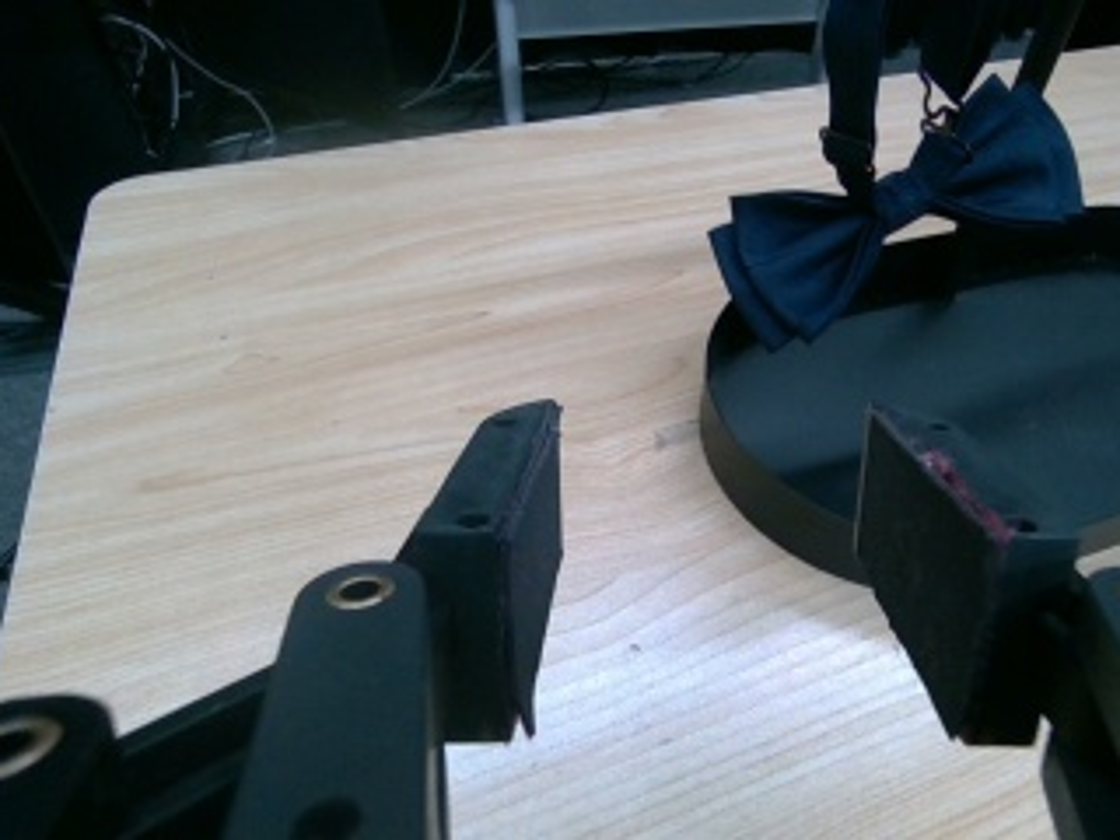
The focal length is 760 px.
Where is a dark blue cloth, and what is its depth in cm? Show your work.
Location: (992, 173)
Endpoints: (728, 289), (1061, 134)
Span in pixels = sqrt((1061 - 728)**2 + (289 - 134)**2) = 367 px
Actual span ~ 12.1 cm
Depth = focal length * actual span / span in pixels = 760 * 12.1 / 367 = 25.1 cm
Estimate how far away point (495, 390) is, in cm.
31.5
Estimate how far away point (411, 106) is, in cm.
182.9
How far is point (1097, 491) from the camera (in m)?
0.29
